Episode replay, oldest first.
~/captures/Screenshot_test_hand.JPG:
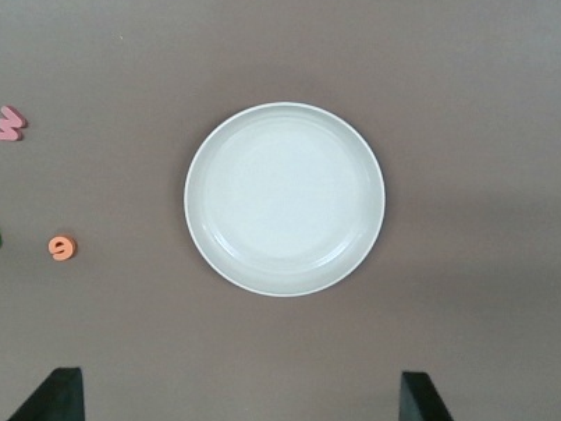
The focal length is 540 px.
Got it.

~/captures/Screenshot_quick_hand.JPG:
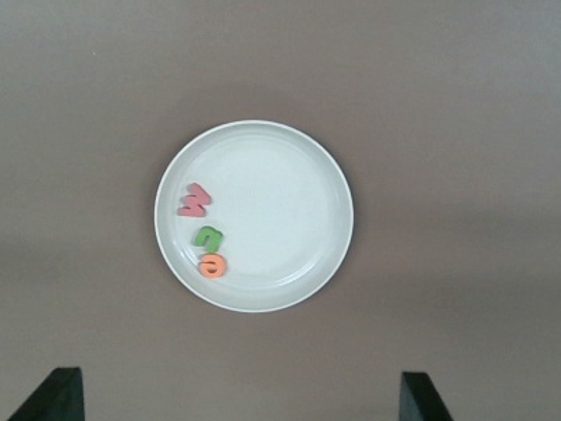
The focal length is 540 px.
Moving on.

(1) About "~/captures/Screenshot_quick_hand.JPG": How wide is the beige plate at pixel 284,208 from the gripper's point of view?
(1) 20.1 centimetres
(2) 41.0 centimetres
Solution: 1
